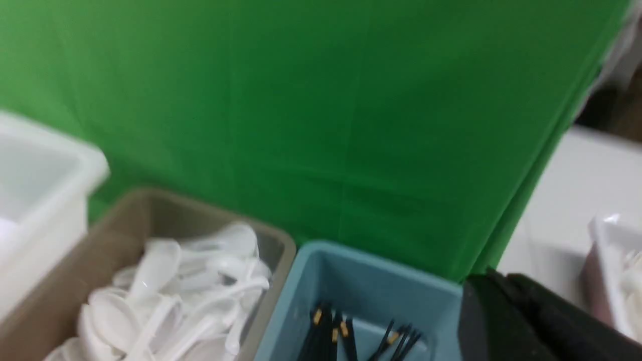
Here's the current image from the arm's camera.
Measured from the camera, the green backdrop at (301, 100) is 46.0 cm away.
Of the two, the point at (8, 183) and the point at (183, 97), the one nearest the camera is the point at (183, 97).
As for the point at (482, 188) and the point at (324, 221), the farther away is the point at (324, 221).
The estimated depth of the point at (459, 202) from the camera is 49.3 cm.
